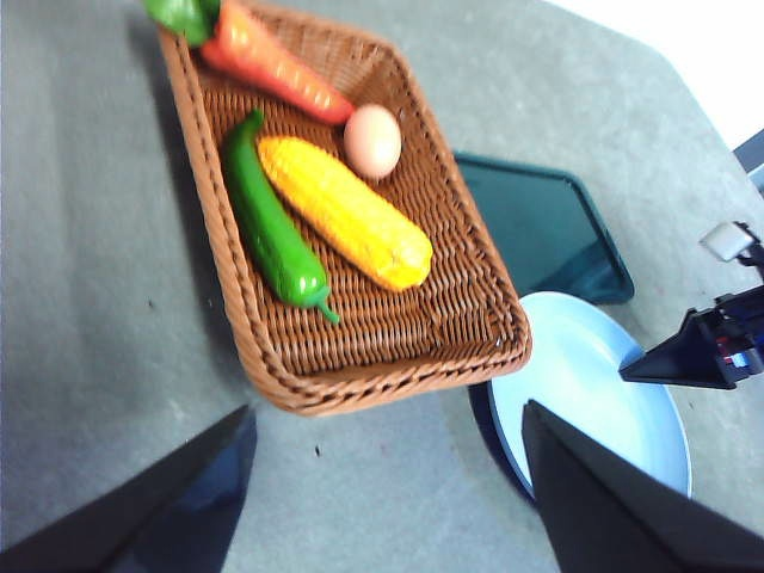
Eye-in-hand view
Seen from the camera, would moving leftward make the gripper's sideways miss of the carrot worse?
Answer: No.
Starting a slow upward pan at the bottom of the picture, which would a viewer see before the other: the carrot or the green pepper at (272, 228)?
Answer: The green pepper.
